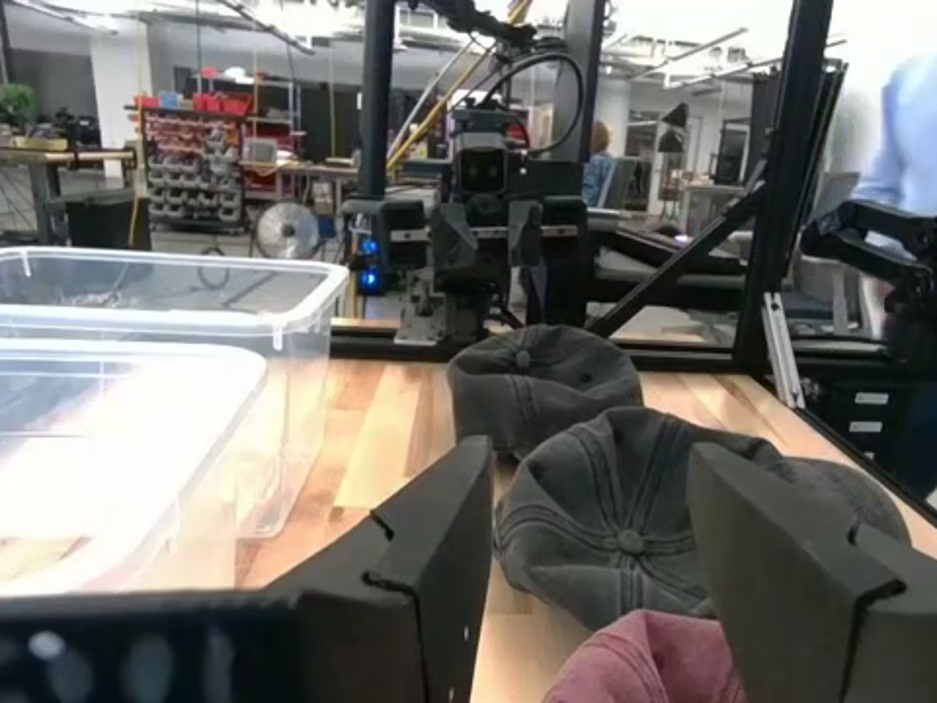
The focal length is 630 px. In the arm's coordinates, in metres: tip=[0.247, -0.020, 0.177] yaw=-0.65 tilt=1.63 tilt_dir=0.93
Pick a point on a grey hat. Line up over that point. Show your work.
Grey hat: pixel (522, 407)
Spot straight below the gripper: below the image
Error right in the image: about -0.018 m
Error up in the image: about 0.363 m
Image right, in the arm's axes = (cos(yaw), sin(yaw)) = (cos(-0.65), sin(-0.65)) = (0.796, -0.605)
Image up, in the arm's axes = (-sin(yaw), cos(yaw)) = (0.605, 0.796)
Move = error right * image right + error up * image up = -0.018 * (0.796, -0.605) + 0.363 * (0.605, 0.796) = (0.205, 0.300) m
Target = tip + move = (0.247, -0.020) + (0.205, 0.300) = (0.452, 0.280) m
Length of the move = sqrt(0.205^2 + 0.300^2) = 0.363 m
Lined up to begin with (within 0.02 m)? 0.363 >= 0.02, so no
